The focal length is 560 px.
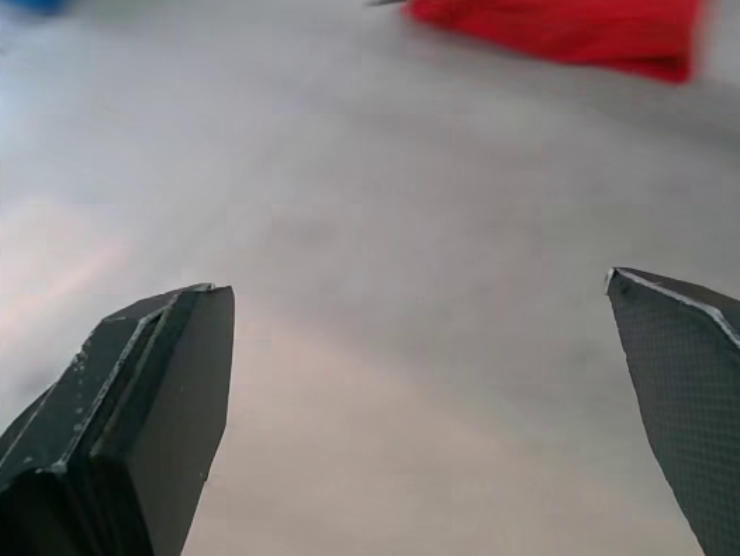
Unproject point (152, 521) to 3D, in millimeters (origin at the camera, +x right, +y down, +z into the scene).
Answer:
(-25, 28, 63)

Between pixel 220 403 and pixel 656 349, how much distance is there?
0.229 ft

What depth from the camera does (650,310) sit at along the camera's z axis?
3.48 inches

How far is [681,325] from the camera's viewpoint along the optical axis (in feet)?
0.258

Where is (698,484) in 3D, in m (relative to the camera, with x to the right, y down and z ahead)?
(0.044, 0.028, 0.075)

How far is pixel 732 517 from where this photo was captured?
6.7 centimetres

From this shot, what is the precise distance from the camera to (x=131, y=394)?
0.205ft

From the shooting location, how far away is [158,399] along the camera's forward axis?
0.209 ft

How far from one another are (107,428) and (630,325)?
3.23 inches

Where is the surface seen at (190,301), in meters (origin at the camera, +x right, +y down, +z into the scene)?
(-0.026, 0.003, 0.079)

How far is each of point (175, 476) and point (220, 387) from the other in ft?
0.076

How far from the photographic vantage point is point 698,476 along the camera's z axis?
75mm

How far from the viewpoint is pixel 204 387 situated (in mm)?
81

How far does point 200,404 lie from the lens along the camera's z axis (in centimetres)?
7.8

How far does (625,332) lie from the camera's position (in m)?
0.098

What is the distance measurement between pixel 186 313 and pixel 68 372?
1.6 cm
